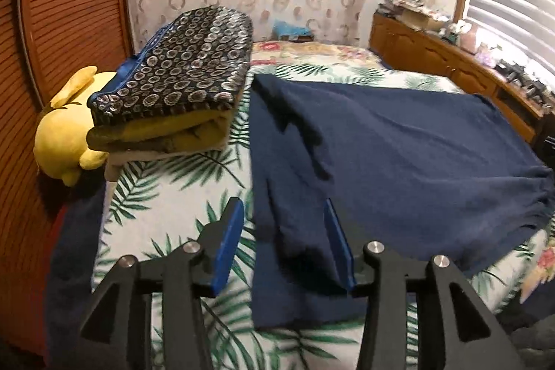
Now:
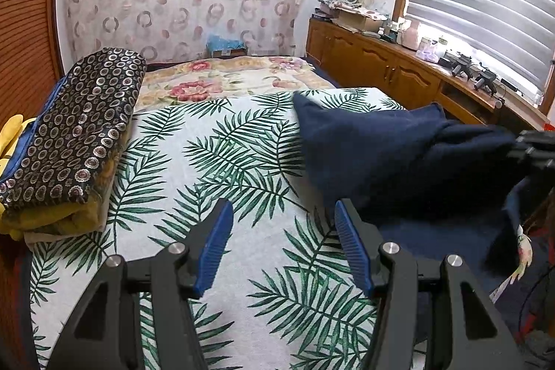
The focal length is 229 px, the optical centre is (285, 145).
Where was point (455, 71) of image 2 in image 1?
[509, 78]
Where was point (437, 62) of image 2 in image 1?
[493, 67]
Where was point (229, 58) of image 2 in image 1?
[299, 42]
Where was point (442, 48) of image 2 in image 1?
[499, 54]
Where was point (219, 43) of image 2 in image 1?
[285, 28]
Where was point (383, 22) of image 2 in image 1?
[444, 23]
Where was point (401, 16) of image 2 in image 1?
[461, 19]
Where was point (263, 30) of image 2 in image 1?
[329, 21]
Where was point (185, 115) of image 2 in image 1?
[291, 72]
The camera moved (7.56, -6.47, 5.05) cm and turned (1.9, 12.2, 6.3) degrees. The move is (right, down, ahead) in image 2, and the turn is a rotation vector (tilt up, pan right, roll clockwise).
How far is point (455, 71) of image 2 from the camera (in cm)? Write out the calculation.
Match in image 1: (509, 78)
Lens distortion: too large to triangulate
Depth by eye ≈ 104.3 cm
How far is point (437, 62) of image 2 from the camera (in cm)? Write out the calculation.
Match in image 1: (493, 67)
Lens distortion: too large to triangulate
Depth by eye ≈ 123.7 cm
